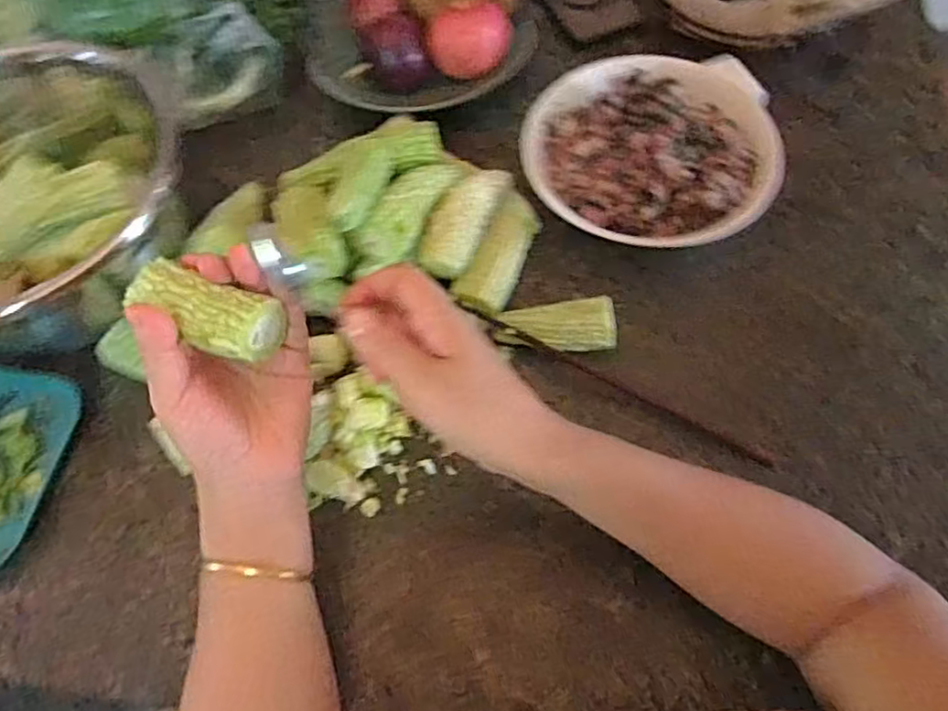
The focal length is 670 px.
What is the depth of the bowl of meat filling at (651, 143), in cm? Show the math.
Edge pixels: (518, 151), (786, 153)
Actual size ~ 21.3 cm
Size in pixels = sqrt((786 - 518)**2 + (153 - 151)**2) = 268 px
Distance from the camera = focal length * actual size / size in pixels = 670 * 21.3 / 268 = 53.2 cm
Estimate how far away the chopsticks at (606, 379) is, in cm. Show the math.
Edge pixels: (460, 305), (773, 463)
Actual size ~ 25.0 cm
Size in pixels = sqrt((773 - 460)**2 + (463 - 305)**2) = 351 px
Distance from the camera = focal length * actual size / size in pixels = 670 * 25.0 / 351 = 47.7 cm
